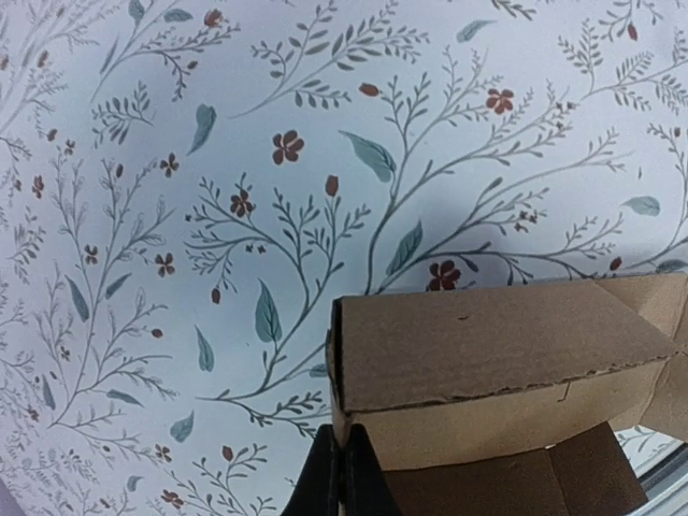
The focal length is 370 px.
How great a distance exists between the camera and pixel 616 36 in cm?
13.6

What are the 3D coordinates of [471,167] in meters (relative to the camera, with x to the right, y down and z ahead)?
(0.059, -0.039, 0.158)

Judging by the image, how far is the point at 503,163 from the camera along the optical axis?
155 mm

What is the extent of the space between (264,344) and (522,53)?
0.197 m

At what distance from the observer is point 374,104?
0.530 ft

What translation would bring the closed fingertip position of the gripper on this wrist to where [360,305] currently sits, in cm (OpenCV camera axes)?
(0.7, -3.3, 3.8)

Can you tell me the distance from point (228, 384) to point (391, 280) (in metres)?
0.107

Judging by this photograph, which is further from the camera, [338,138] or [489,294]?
[338,138]

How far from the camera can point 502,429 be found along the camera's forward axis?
14.8 centimetres

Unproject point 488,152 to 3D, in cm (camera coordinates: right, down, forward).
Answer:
(6.8, -4.6, 15.6)

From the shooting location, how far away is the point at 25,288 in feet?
0.702

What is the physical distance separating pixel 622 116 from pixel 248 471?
29.1cm

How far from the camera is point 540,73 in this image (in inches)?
5.78

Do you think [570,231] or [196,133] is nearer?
[570,231]

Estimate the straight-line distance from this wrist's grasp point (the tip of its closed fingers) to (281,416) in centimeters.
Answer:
10.5

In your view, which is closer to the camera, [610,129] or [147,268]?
[610,129]

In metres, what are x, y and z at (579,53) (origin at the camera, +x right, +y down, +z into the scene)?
(0.122, -0.102, 0.141)

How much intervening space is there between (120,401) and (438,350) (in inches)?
8.58

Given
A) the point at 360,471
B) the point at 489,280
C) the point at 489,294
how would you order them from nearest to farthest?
the point at 360,471
the point at 489,294
the point at 489,280

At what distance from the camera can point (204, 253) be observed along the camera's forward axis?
182 millimetres

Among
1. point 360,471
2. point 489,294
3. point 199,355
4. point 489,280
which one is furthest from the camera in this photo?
point 199,355

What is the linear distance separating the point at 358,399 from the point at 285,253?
0.338 ft

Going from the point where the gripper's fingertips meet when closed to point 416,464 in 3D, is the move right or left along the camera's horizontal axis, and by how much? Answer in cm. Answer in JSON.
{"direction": "right", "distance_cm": 3.4}

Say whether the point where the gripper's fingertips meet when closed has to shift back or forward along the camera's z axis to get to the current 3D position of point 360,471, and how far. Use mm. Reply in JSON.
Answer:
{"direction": "back", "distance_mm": 25}

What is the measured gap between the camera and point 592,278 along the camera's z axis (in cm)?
15.3

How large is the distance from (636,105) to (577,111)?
4.0 centimetres

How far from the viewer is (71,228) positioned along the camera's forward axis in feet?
0.650
